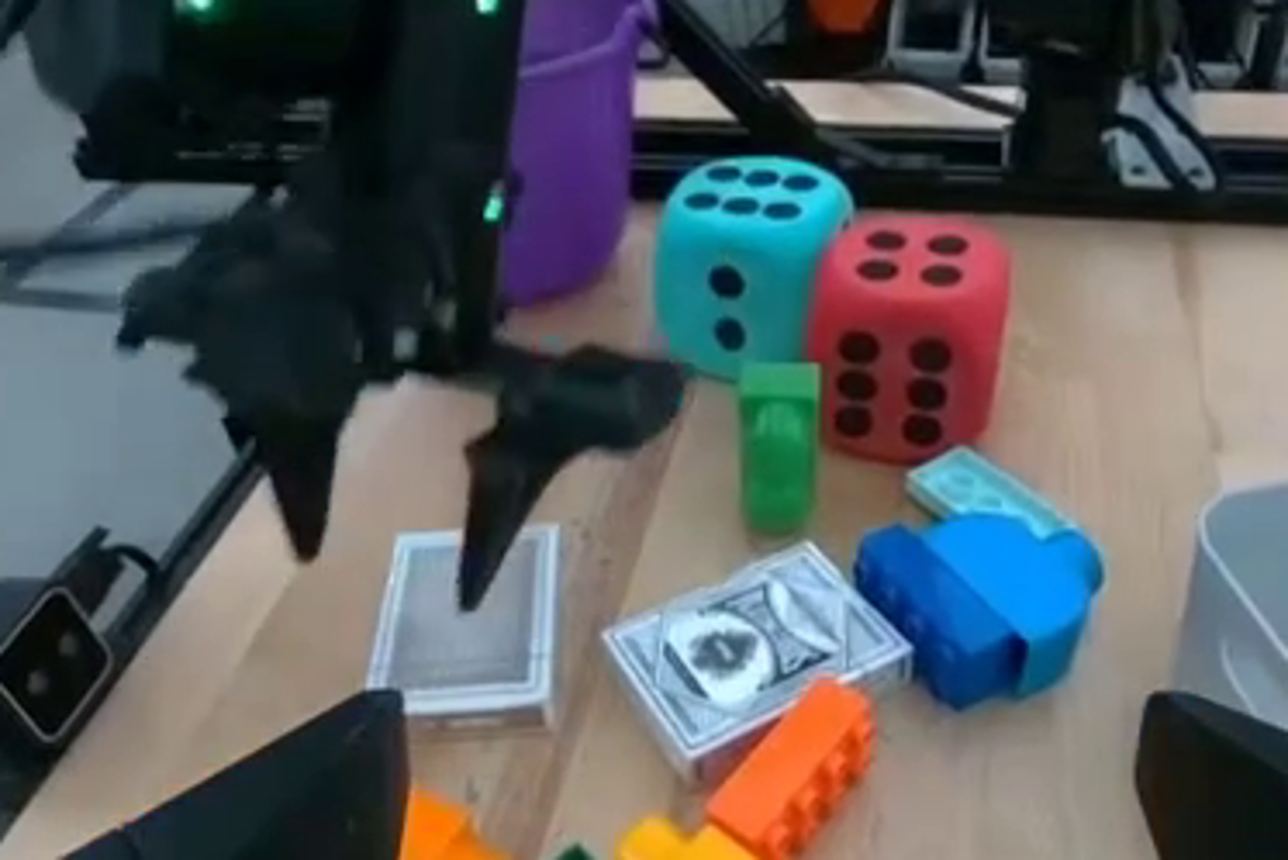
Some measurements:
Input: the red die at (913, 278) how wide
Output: Around 0.077 m across.
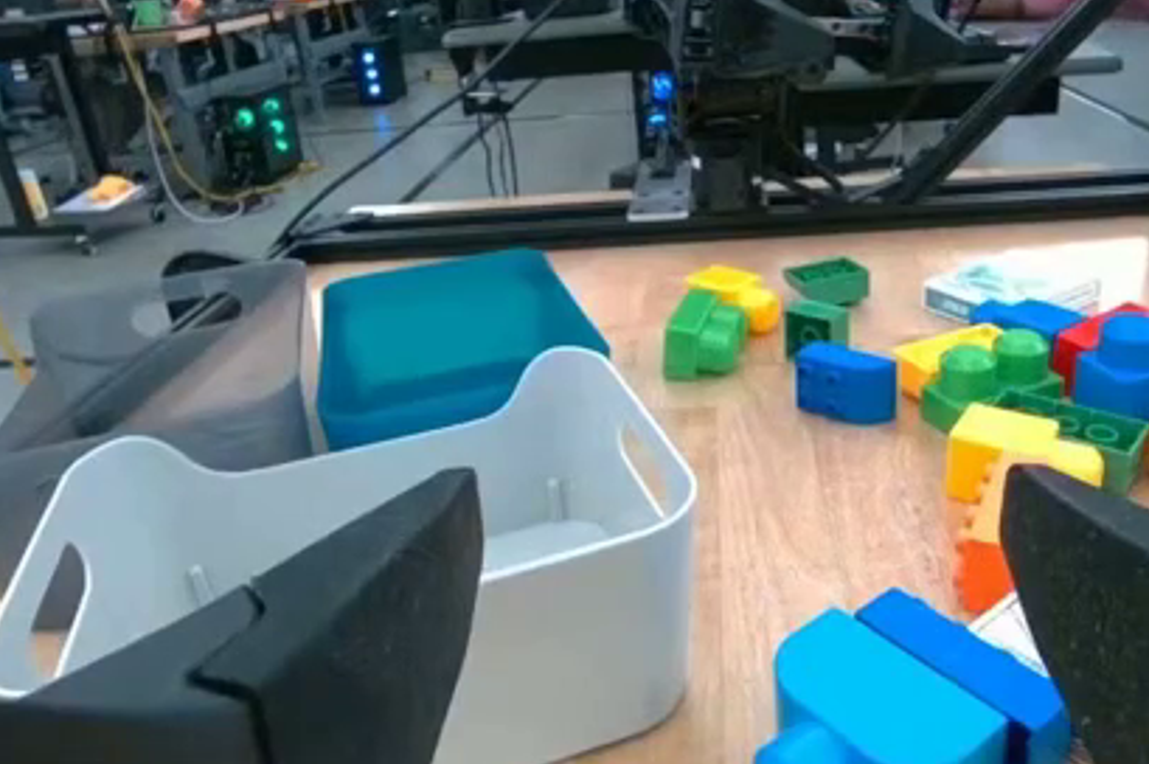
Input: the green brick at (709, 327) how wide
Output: Around 0.047 m across.
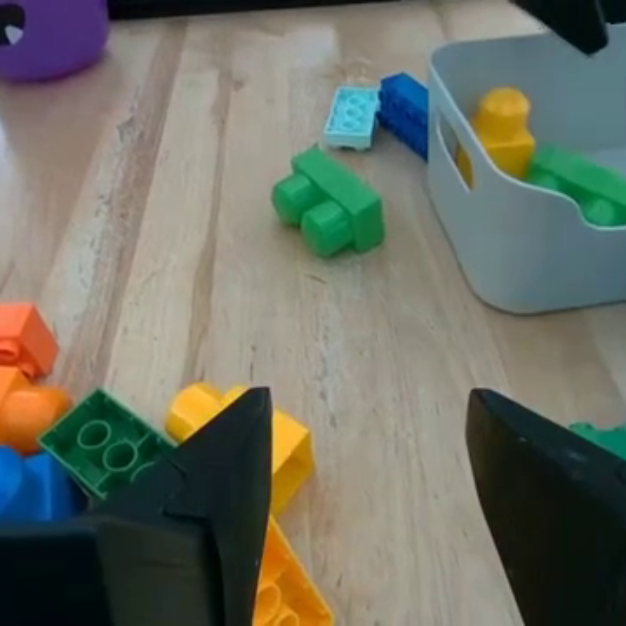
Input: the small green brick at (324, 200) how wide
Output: Around 0.059 m across.
